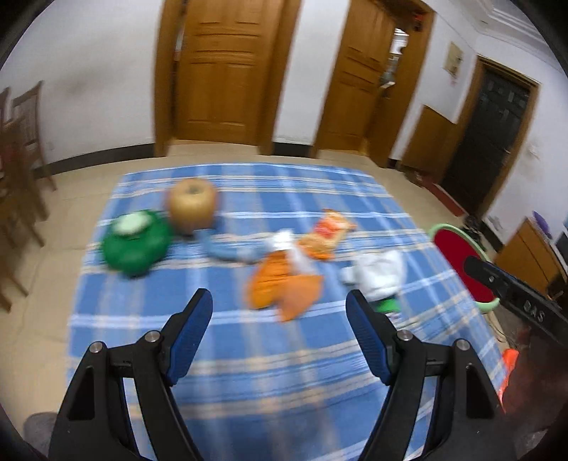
I want to know how far the green toy located at (137, 241) is from the camera. Report lengths in centimeters. Reply in plain English. I'd say 19.3 centimeters.
depth check: the blue plaid tablecloth located at (249, 355) beyond the crumpled white tissue located at (376, 273)? (yes/no) no
Estimate the camera's range to the point at (253, 133). Report lengths in centimeters. Reply in plain English. Somewhere near 177.3 centimeters.
Is the apple located at (192, 204) nearer to the camera than the point at (191, 167), or the other way round? Reply in plain English. The apple located at (192, 204) sits closer.
